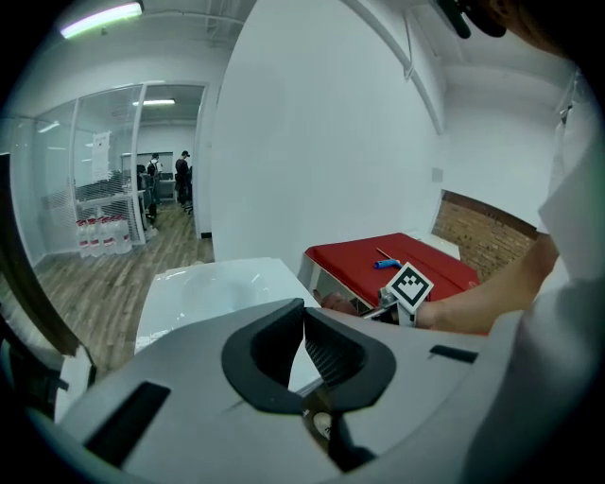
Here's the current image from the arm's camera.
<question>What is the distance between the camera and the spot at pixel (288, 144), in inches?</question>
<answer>16.9 in.</answer>
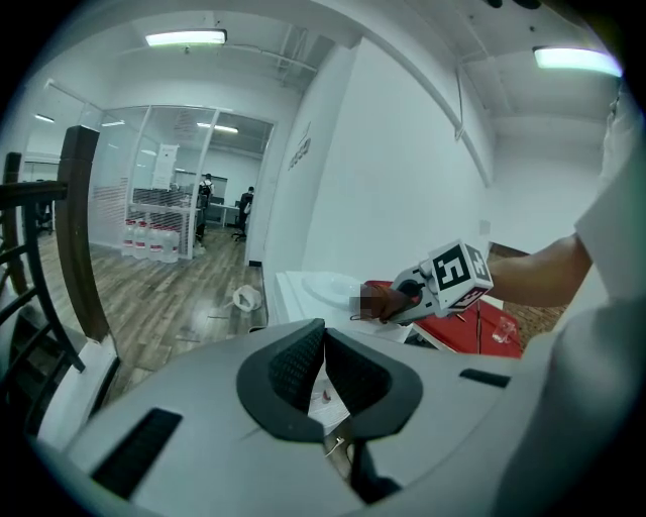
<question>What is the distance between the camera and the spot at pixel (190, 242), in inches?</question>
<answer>77.0 in.</answer>
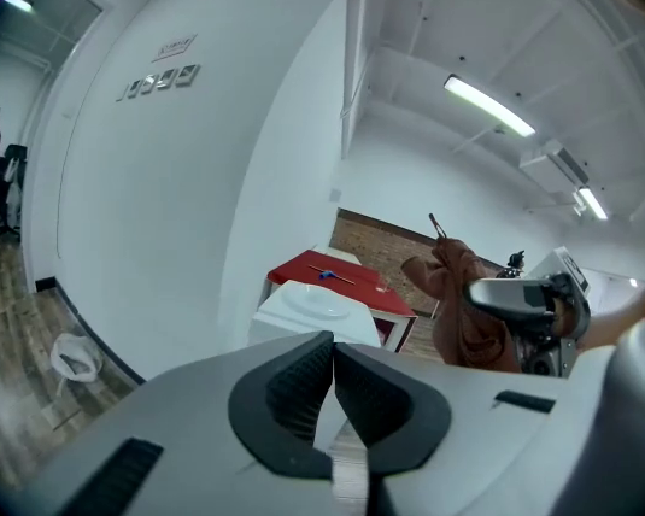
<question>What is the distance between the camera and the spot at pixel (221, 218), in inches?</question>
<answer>18.0 in.</answer>
